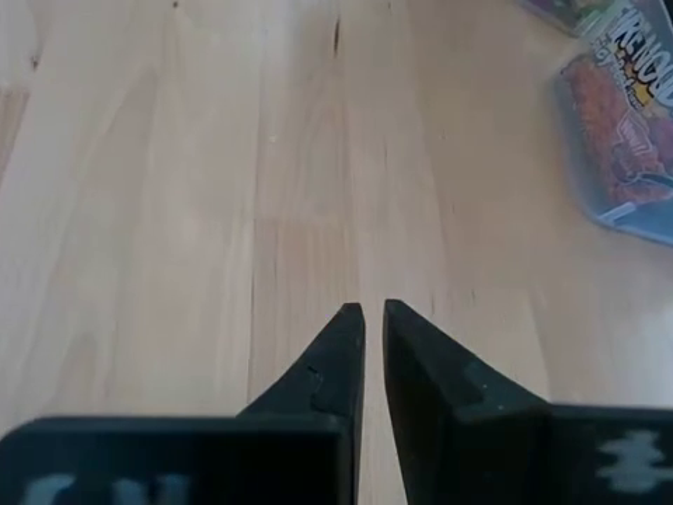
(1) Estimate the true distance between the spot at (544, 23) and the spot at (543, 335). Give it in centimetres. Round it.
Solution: approx. 26 centimetres
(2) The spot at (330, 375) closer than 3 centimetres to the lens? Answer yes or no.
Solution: no
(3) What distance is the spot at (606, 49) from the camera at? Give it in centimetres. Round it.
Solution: approx. 27 centimetres
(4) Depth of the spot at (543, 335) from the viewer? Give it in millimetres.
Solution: approx. 223 millimetres
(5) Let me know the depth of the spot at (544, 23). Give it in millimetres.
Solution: approx. 353 millimetres
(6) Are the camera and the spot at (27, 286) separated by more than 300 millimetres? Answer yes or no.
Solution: no
